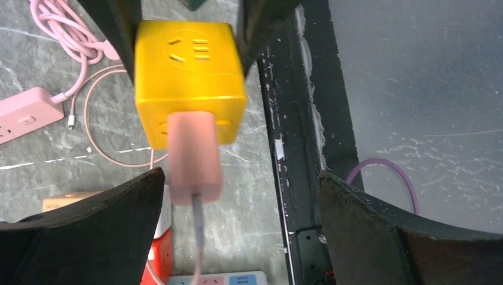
Is the pink rectangular plug too wide for the robot's fingers, which open to 53 millimeters? Answer yes or no.
no
Quick one: in the image, is the yellow plastic cube socket down or up from the pink rectangular plug?
up
